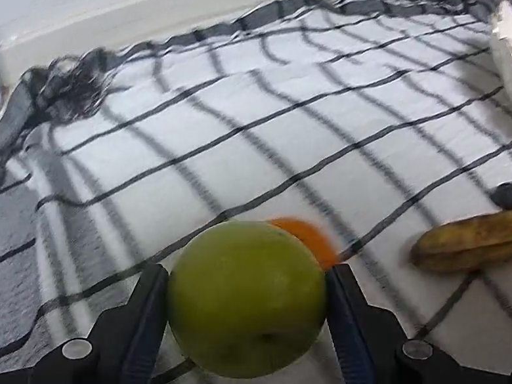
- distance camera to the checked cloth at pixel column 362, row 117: 0.30 m
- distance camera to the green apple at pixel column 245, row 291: 0.10 m
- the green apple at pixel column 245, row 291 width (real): 0.04 m
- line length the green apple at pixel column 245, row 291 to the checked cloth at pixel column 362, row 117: 0.23 m
